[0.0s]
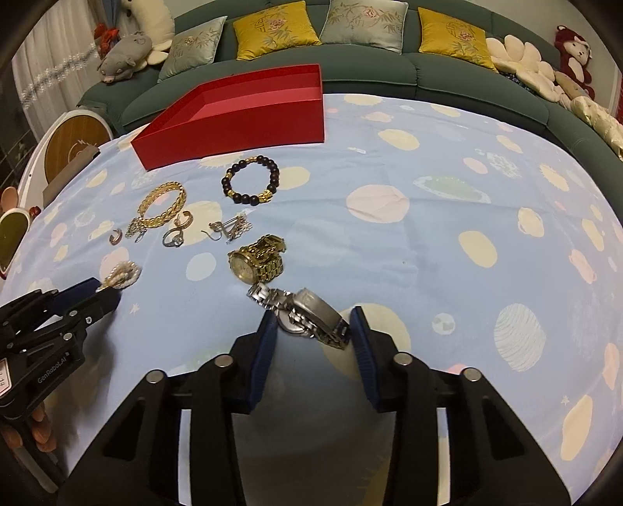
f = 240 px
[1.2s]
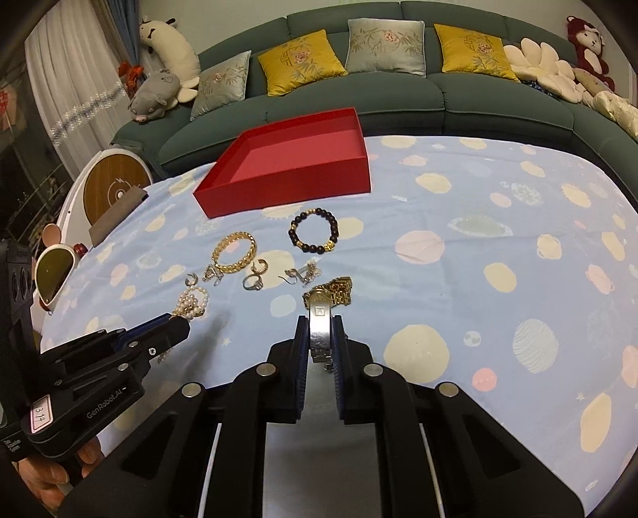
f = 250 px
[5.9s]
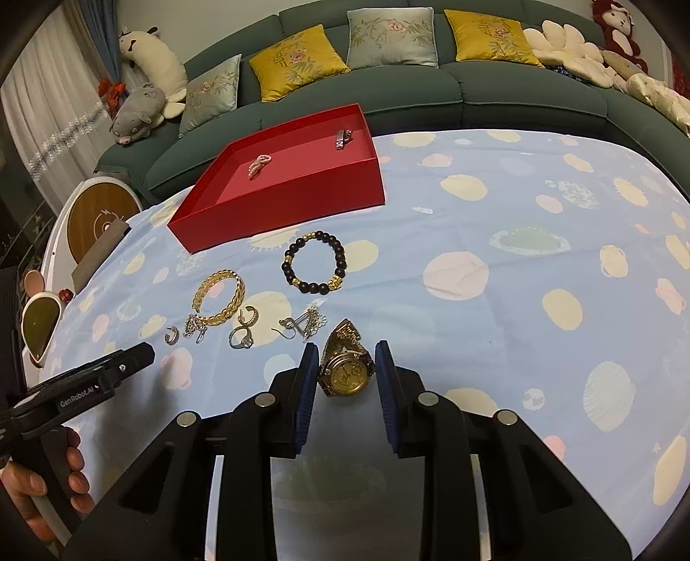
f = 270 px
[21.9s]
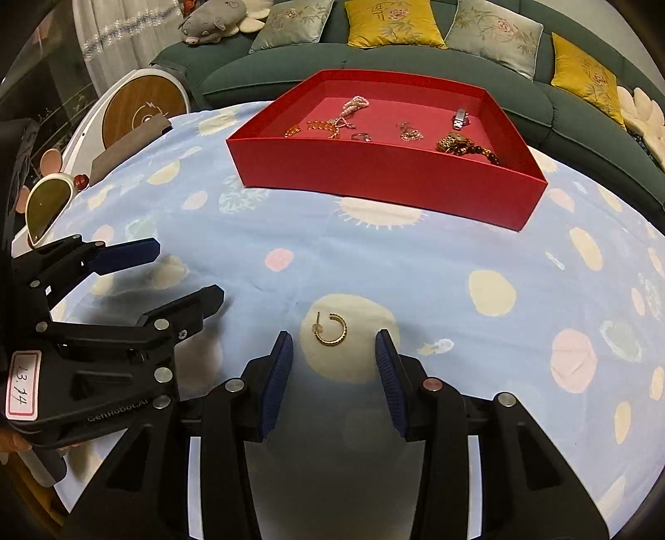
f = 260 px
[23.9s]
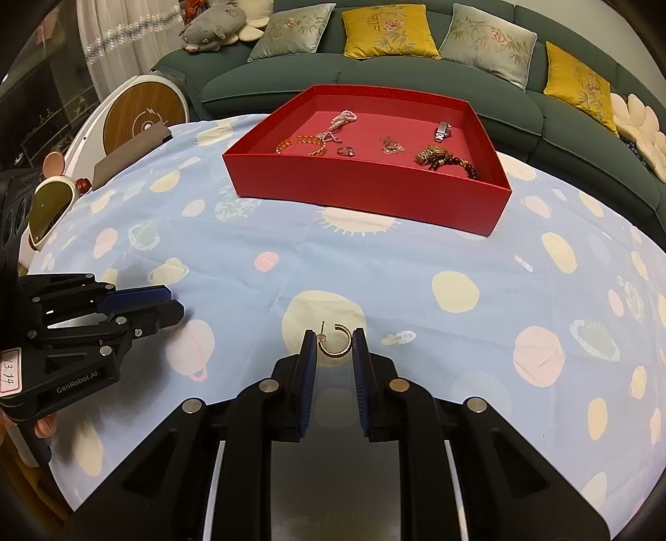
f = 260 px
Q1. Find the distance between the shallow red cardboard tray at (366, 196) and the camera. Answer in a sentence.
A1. Seen from the camera, the shallow red cardboard tray at (366, 196) lies at a depth of 195mm.

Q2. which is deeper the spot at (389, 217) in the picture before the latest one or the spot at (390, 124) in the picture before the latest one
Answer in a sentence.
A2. Depth comparison of the spot at (389, 217) in the picture before the latest one and the spot at (390, 124) in the picture before the latest one: the farther is the spot at (390, 124) in the picture before the latest one.

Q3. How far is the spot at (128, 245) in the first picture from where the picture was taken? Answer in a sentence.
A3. Seen from the camera, the spot at (128, 245) in the first picture lies at a depth of 176mm.

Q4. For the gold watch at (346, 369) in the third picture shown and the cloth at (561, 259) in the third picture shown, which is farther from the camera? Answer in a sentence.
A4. Between the gold watch at (346, 369) in the third picture shown and the cloth at (561, 259) in the third picture shown, the more distant from the lens is the cloth.

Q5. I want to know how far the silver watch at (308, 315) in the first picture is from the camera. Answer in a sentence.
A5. The silver watch at (308, 315) in the first picture lies at roughly 117mm from the camera.

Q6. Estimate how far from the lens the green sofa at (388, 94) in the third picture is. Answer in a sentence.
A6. From the lens, the green sofa at (388, 94) in the third picture is about 697mm away.

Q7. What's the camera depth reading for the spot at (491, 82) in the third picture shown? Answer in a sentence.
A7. The camera sees the spot at (491, 82) in the third picture shown at a depth of 601mm.

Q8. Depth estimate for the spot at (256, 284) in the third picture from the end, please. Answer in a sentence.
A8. Relative to the camera, the spot at (256, 284) in the third picture from the end sits at a depth of 222mm.

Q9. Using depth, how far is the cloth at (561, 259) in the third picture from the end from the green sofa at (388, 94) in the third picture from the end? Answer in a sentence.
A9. A straight line from the cloth at (561, 259) in the third picture from the end to the green sofa at (388, 94) in the third picture from the end would be 794mm long.

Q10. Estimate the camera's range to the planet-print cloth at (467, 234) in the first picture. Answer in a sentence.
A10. The planet-print cloth at (467, 234) in the first picture appears at a camera distance of 151mm.

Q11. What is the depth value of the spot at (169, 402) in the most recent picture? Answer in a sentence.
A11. Judging by eye, the spot at (169, 402) in the most recent picture is 127mm from the camera.

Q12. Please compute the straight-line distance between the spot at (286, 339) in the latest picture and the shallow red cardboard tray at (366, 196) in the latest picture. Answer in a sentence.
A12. The straight-line distance between the spot at (286, 339) in the latest picture and the shallow red cardboard tray at (366, 196) in the latest picture is 123mm.

